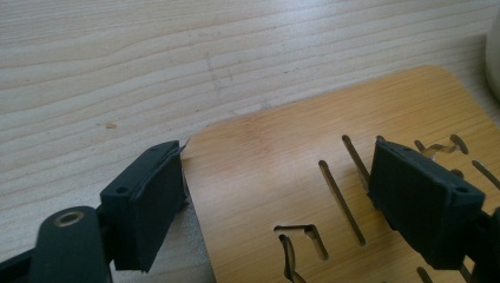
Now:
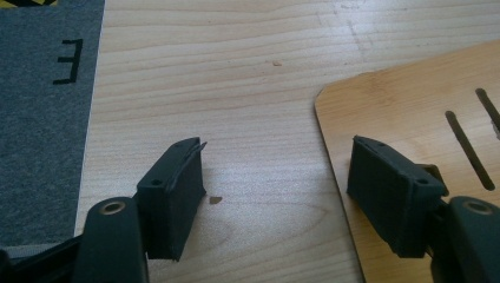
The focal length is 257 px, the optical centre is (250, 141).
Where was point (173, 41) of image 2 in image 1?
out of view
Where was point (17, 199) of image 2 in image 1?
out of view
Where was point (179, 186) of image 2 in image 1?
on the gripper
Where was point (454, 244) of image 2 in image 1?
on the gripper
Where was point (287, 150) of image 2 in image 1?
hidden
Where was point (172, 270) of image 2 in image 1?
out of view
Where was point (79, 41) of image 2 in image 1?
out of view
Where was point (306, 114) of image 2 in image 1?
hidden
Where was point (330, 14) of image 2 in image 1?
[185, 47]
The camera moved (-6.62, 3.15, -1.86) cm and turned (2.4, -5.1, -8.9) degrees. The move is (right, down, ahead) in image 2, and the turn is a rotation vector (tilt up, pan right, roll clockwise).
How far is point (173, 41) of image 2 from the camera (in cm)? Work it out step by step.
In image 1: out of view, so can't triangulate
Depth by eye ≈ 14.2 cm
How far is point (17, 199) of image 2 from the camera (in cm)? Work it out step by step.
In image 1: out of view, so can't triangulate
Depth by eye ≈ 69.6 cm
